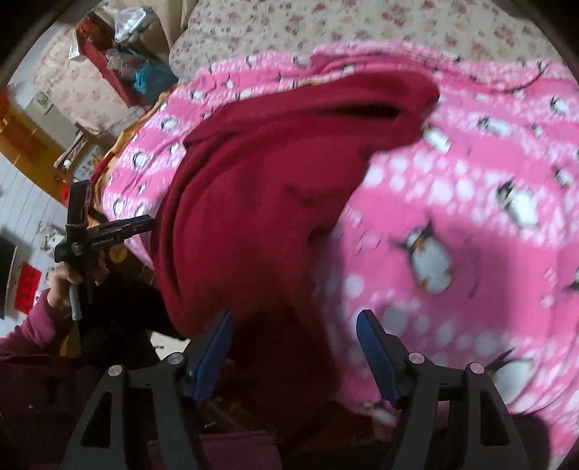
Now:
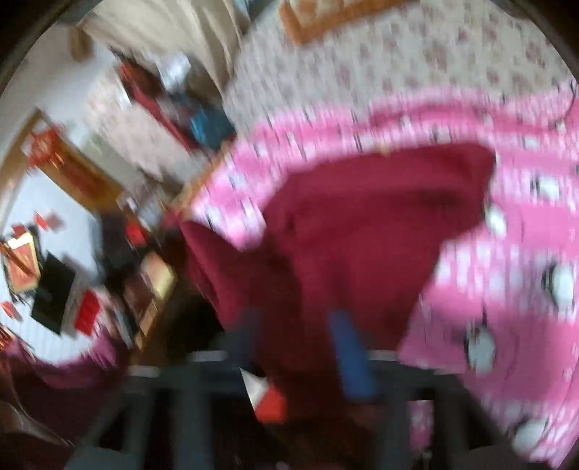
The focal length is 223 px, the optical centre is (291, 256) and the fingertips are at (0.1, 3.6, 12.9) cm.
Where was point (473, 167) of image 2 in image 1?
[412, 88]
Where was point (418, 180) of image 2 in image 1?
[347, 94]
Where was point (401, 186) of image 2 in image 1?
[329, 99]
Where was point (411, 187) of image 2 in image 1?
[340, 100]
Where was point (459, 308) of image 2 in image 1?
[395, 213]
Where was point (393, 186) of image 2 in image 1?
[320, 100]
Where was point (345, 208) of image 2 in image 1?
[265, 125]
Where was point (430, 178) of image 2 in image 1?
[361, 92]
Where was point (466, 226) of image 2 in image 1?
[401, 140]
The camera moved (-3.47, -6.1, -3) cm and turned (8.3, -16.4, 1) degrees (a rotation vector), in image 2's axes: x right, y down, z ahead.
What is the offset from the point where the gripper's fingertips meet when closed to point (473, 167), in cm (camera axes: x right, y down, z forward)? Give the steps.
Same point in image 1: (412, 88)
Lens distortion: too large to triangulate
Depth by eye ≈ 18.5 cm
Right of the camera ≈ 21.9 cm
Down from the camera ≈ -10.7 cm
Offset = (right, down, depth) − fingertips = (21.9, -10.7, 18.5) − (0.1, 3.6, 12.9) = (21.8, -14.3, 5.6) cm
If I closed now, would that point be between the fingertips? no
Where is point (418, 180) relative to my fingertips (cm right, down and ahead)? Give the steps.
Same point in image 1: (347, 94)
Lens distortion: too large to triangulate
Depth by eye ≈ 22.6 cm
Right of the camera ≈ 15.2 cm
Down from the camera ≈ -9.1 cm
Offset = (right, down, depth) − fingertips = (15.2, -9.1, 22.6) − (0.1, 3.6, 12.9) = (15.1, -12.7, 9.7) cm
If I closed now, would that point be between the fingertips? no
